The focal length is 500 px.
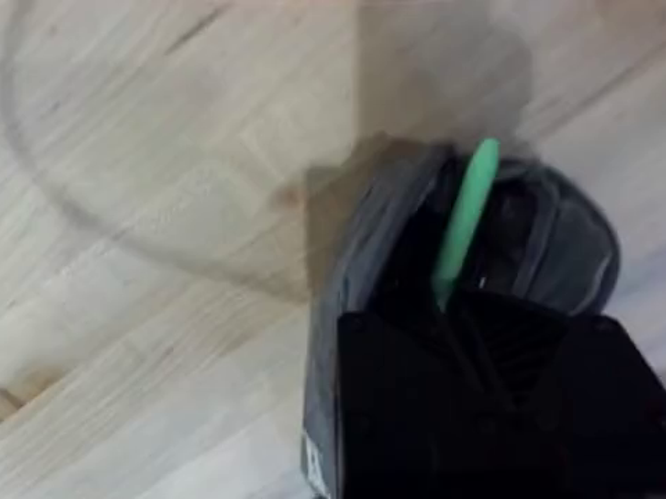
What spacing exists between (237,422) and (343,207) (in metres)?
0.145

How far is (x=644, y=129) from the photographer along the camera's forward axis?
252 mm

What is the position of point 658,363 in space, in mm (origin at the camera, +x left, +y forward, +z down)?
(-198, 309, 70)

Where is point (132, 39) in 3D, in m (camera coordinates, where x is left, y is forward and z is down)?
(0.086, 0.215, -0.090)

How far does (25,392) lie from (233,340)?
0.120 meters

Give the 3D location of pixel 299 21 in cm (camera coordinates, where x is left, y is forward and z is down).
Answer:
(1.5, 21.9, -9.9)

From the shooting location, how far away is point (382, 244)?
0.663ft

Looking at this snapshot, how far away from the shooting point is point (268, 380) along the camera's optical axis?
0.944 feet

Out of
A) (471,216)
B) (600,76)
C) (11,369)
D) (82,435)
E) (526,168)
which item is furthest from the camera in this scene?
(82,435)

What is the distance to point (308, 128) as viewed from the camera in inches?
9.30

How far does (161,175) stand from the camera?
0.238m

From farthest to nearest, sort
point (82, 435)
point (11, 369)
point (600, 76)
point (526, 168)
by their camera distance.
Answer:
point (82, 435) → point (11, 369) → point (600, 76) → point (526, 168)

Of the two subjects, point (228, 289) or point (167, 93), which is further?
point (228, 289)

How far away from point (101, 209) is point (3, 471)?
183 mm

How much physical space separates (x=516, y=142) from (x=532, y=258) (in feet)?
0.224

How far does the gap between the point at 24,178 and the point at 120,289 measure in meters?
0.068

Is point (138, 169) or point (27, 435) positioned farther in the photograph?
point (27, 435)

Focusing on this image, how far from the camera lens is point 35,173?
232 millimetres

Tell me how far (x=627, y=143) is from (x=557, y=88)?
4.9 cm

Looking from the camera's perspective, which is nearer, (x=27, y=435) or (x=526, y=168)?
(x=526, y=168)

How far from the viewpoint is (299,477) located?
1.045 feet

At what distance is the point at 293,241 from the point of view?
25.7cm

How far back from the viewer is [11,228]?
241mm
